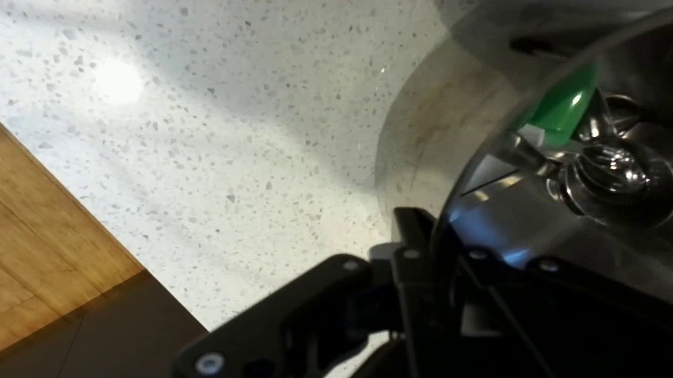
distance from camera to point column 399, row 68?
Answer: 223 mm
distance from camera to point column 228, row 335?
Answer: 91 mm
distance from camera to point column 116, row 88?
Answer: 196 mm
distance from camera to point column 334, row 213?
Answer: 253 mm
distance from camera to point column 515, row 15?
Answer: 224 mm
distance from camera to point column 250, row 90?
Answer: 210 mm
